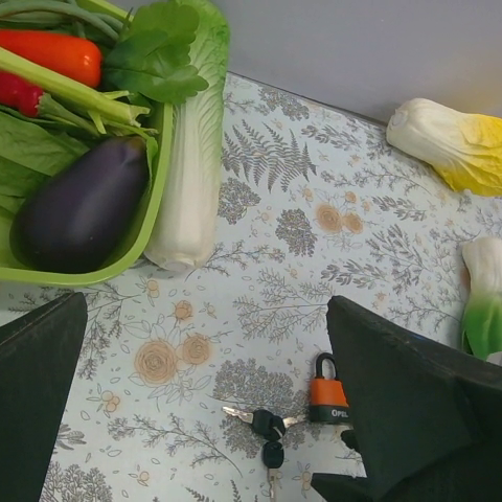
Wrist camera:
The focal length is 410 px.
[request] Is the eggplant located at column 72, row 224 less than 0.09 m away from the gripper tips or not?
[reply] nope
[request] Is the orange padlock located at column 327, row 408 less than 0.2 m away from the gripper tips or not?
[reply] nope
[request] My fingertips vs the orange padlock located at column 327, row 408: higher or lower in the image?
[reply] higher
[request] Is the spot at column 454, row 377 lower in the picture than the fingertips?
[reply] yep
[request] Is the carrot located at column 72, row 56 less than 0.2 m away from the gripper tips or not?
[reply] nope
